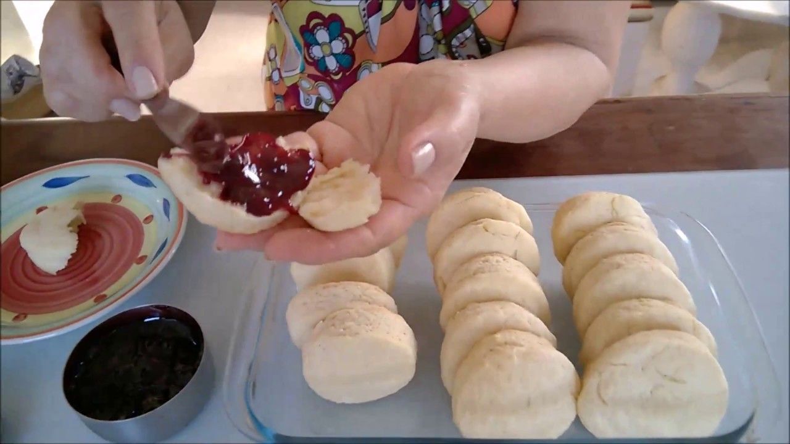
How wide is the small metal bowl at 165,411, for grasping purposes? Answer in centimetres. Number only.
7.1
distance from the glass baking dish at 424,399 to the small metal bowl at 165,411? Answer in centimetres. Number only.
12.3
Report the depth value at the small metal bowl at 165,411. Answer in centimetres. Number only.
37.4
